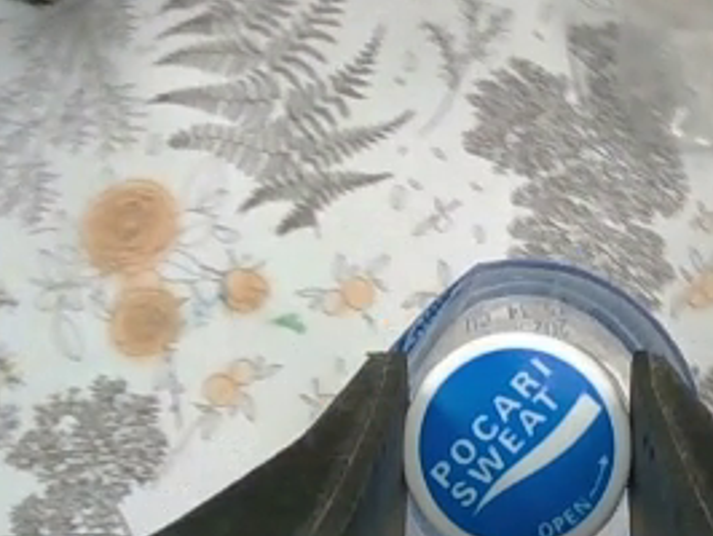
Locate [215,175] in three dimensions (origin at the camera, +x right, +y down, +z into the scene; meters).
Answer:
(-0.054, -0.037, 0.434)

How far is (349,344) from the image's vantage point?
1.300 ft

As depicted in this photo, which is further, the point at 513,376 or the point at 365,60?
the point at 365,60

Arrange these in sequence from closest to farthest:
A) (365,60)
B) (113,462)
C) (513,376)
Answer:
1. (513,376)
2. (113,462)
3. (365,60)

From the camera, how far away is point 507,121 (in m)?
0.412

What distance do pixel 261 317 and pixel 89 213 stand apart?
0.287 feet

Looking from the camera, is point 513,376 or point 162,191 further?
point 162,191

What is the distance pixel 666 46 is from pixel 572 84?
0.288ft

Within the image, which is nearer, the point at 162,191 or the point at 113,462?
the point at 113,462

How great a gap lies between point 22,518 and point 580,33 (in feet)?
0.917

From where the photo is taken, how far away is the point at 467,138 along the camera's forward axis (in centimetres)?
41.4

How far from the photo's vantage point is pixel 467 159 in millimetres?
411

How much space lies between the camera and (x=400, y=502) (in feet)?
0.304

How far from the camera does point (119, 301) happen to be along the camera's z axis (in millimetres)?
425

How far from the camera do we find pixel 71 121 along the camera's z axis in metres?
0.459

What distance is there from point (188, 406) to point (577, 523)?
32.8 centimetres

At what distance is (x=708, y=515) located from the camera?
84mm

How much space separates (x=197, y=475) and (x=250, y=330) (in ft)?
0.183

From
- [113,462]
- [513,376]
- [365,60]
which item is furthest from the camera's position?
[365,60]

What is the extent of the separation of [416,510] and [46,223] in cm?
37.8

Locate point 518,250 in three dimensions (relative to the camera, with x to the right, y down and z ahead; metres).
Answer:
(0.061, -0.007, 0.393)

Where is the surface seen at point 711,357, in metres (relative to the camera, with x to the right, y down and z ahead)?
(0.126, 0.032, 0.361)

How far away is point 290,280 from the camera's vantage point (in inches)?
16.18
